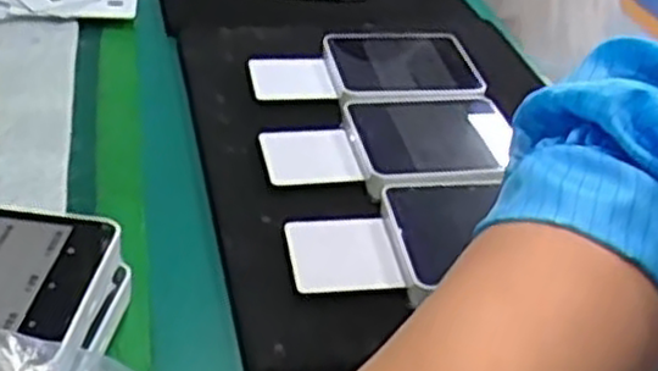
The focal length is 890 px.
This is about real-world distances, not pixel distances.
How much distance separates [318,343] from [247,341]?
0.109 ft

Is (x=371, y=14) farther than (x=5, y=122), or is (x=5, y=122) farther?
(x=371, y=14)

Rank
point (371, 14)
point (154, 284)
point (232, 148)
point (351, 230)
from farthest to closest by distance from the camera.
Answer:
point (371, 14)
point (232, 148)
point (351, 230)
point (154, 284)

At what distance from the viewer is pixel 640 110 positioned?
0.262 m

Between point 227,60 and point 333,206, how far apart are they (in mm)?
179

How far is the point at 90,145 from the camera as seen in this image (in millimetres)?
504

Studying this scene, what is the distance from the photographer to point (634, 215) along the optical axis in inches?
9.90

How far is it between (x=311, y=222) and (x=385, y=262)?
0.046 meters

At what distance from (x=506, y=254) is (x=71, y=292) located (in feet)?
0.557

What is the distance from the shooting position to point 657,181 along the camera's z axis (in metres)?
0.259

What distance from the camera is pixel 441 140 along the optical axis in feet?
1.665

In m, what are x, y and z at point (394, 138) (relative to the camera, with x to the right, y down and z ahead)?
(0.038, -0.027, 0.515)

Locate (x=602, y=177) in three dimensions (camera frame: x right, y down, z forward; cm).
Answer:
(8.1, -0.2, 26.1)

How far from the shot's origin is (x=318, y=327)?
40.9cm

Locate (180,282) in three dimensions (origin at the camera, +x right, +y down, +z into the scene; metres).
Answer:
(-0.071, 0.046, 0.424)

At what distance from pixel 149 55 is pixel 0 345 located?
1.169ft

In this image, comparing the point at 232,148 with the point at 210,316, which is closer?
the point at 210,316

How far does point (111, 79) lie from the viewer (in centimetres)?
56.7

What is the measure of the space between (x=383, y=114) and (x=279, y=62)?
96 millimetres

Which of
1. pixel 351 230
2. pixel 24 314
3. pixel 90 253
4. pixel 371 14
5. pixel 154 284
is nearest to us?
pixel 24 314

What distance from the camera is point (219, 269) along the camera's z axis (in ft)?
1.461

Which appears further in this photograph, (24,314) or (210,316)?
(210,316)

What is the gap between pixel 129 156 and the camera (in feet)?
1.663
